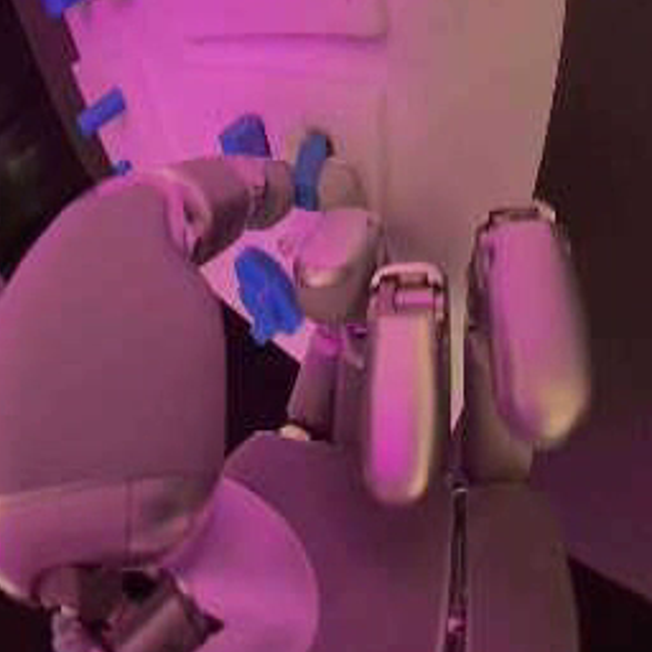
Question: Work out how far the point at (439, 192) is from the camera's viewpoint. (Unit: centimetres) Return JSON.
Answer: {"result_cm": 11.4}

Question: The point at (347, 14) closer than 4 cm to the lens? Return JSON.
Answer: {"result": false}

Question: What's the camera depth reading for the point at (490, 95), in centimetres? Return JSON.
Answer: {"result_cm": 8.3}

